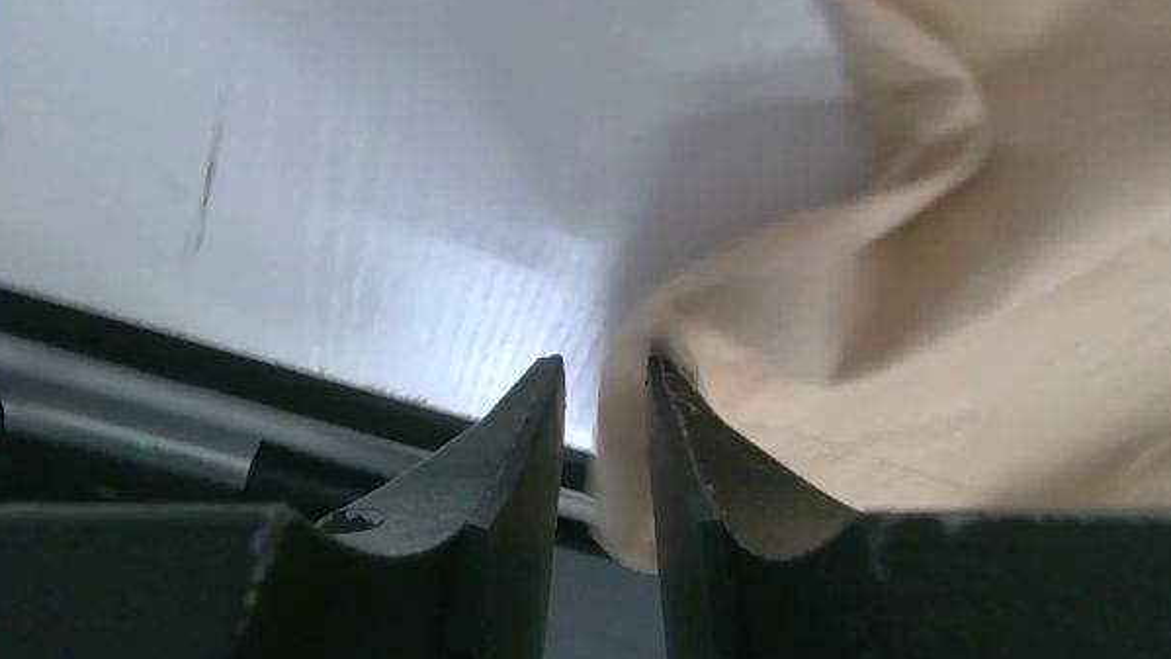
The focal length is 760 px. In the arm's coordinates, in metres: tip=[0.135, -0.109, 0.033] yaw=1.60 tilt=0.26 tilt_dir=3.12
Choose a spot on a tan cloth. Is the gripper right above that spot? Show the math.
Tan cloth: at (999, 331)
Going straight down, the gripper lands at: (587, 298)
Error right in the image ≈ 0.087 m
Error up in the image ≈ 0.001 m
Image right, in the arm's axes = (cos(yaw), sin(yaw)) = (cos(1.60), sin(1.60)) = (-0.029, 1.000)
Image up, in the arm's axes = (-sin(yaw), cos(yaw)) = (-1.000, -0.029)
Move = error right × image right + error up × image up = 0.087 × (-0.029, 1.000) + 0.001 × (-1.000, -0.029) = (-0.004, 0.087) m
New position = tip + move = (0.135, -0.109) + (-0.004, 0.087) = (0.131, -0.022) m
Length of the move = √((-0.004)² + 0.087²) = 0.087 m
Lined up (within 0.02 m)? 0.087 ≥ 0.02, so no
